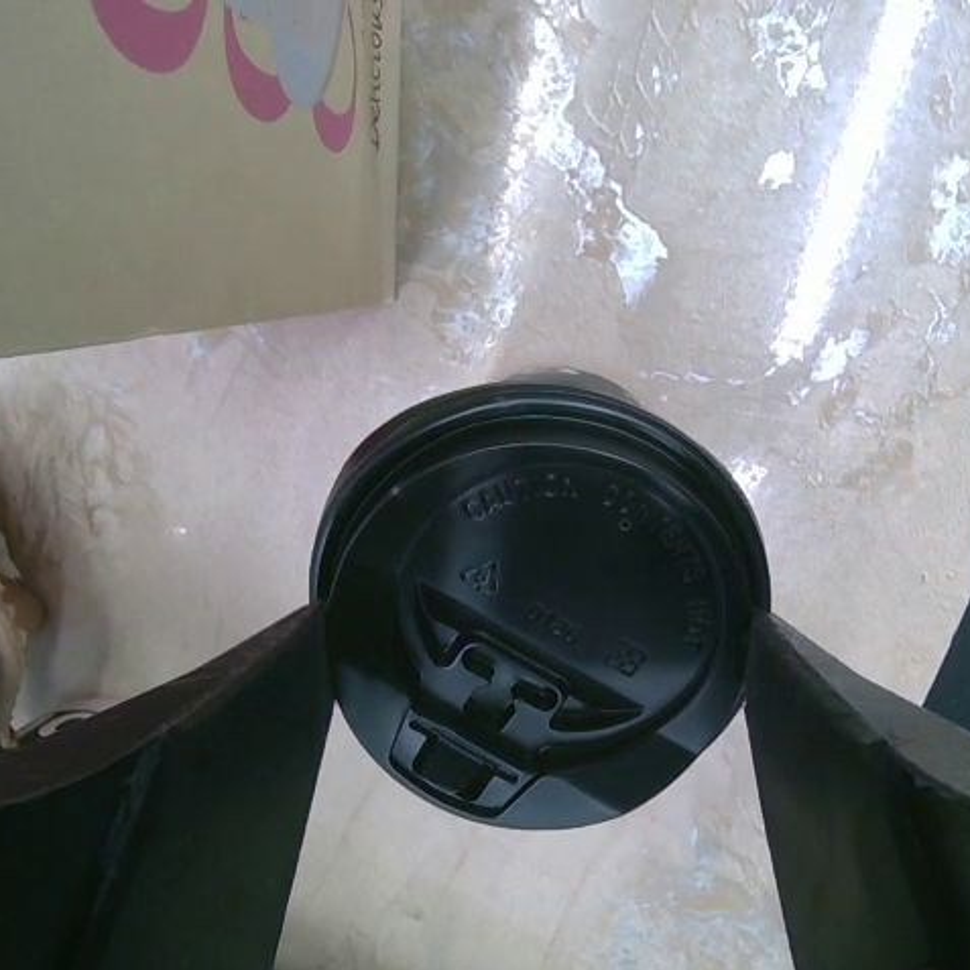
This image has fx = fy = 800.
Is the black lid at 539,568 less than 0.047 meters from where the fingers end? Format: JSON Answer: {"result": true}
